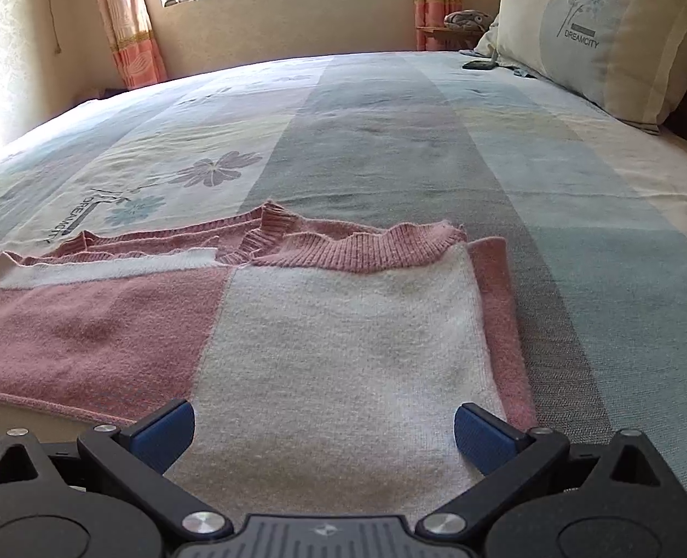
Depth of pixel (236, 26) from the viewer, in millimetres? Answer in JSON. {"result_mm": 2200}
Is pixel (440, 369) further away from the camera than pixel (540, 287)? Answer in JSON. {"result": false}
distance from camera to pixel (372, 257), in millimetres? Answer in JSON. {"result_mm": 254}
how far away is pixel (57, 268) from the camera in this shot
In millimetres, please. Answer in JSON. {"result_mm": 304}
From the camera, how far is pixel (468, 168), in millimetres? Answer in JSON. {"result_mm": 402}
How far into the scene is pixel (138, 288), counting from the camera, in millimetres? Answer in JSON. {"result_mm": 246}
